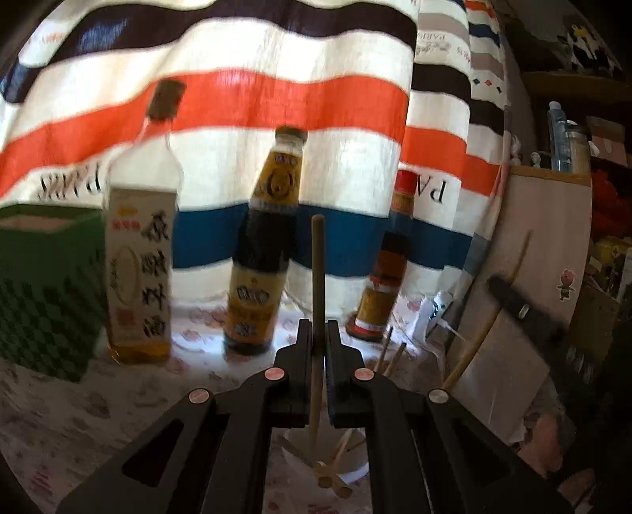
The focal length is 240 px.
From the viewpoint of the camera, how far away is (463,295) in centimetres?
36.0

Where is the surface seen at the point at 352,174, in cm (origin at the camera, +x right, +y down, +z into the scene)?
(3.5, -8.2, 20.9)

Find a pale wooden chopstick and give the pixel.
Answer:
[316, 276]

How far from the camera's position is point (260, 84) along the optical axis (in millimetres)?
188

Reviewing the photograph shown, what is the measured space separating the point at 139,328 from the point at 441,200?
386 mm

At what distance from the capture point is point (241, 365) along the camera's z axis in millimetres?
229

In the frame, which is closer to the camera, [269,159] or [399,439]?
[399,439]

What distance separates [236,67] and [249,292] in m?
0.23

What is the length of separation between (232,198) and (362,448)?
286mm

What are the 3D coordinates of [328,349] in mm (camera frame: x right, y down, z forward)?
(6, 35, 95)

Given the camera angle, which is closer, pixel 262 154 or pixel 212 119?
pixel 212 119

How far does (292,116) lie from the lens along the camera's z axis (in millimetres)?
218

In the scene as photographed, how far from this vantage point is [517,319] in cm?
11.3

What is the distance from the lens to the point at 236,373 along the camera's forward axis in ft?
0.70

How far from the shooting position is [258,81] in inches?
7.30

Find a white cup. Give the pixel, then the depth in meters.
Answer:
[348, 472], 0.163 meters

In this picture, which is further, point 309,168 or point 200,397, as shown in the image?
point 309,168

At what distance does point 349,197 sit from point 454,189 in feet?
0.64

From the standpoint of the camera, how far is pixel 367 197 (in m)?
0.22
